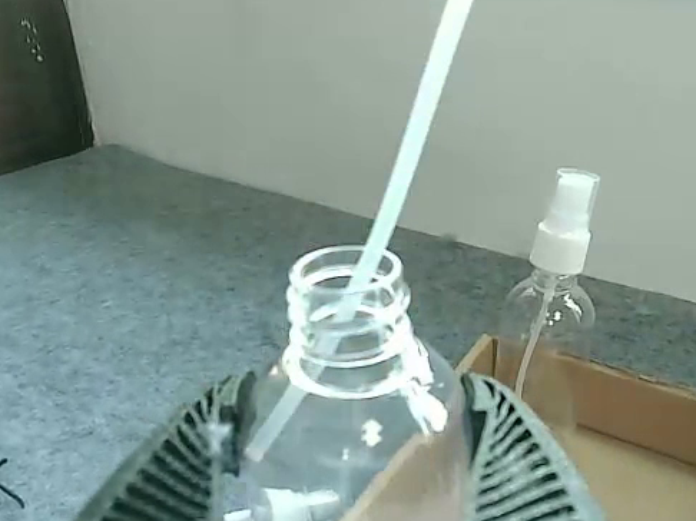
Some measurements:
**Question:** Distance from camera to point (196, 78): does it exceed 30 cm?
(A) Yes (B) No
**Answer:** A

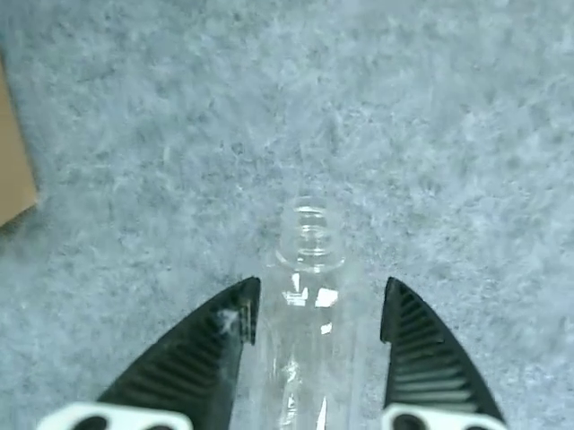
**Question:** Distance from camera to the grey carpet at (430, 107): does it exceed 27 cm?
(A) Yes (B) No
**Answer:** B

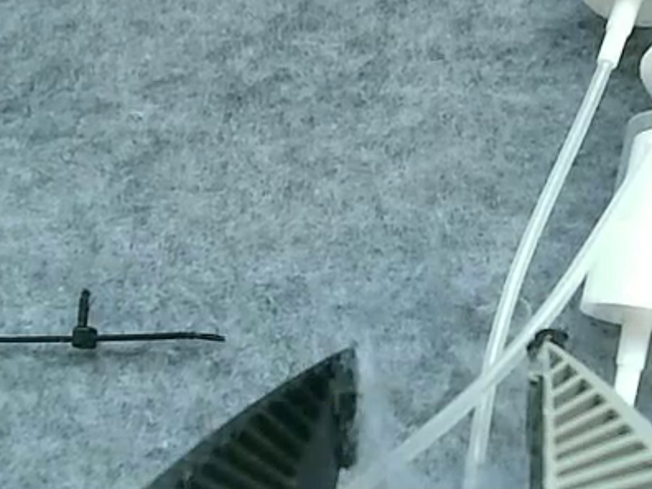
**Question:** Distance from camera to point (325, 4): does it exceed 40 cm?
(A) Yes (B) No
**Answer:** B

